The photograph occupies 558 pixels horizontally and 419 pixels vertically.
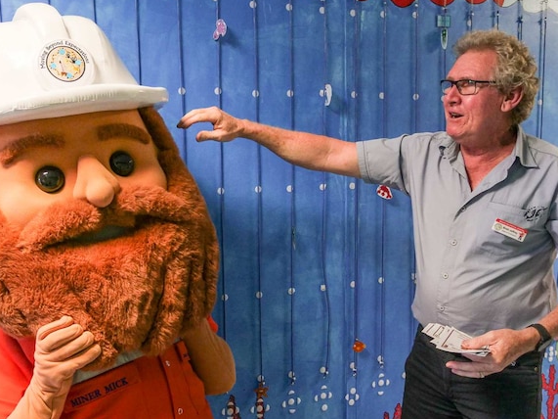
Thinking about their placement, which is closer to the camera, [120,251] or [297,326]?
[120,251]

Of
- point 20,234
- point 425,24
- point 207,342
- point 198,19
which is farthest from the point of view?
point 425,24

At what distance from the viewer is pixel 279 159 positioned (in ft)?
6.26

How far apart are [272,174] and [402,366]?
91 cm

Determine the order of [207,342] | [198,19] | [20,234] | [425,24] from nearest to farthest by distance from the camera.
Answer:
[20,234], [207,342], [198,19], [425,24]

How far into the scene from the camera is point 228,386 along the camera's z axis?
146 cm

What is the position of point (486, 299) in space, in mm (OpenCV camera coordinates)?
(589, 255, 1677)

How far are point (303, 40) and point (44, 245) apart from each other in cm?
119

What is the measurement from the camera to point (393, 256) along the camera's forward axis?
84.5 inches

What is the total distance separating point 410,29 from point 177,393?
1.49 metres

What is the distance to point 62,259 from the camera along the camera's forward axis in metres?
1.02

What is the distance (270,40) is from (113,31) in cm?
48

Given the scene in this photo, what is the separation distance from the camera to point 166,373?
125 cm

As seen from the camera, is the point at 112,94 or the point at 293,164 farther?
the point at 293,164

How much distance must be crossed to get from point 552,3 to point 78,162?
2.04 m

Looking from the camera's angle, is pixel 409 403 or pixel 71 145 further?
pixel 409 403

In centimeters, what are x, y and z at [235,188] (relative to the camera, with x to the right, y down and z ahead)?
(-14, -7, 186)

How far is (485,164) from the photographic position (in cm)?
176

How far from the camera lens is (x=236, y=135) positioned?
1643mm

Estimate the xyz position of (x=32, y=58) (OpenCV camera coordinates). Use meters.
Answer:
(-0.45, -0.27, 1.07)

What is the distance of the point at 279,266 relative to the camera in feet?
6.40

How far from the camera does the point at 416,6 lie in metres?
2.09

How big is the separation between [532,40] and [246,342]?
1.60m
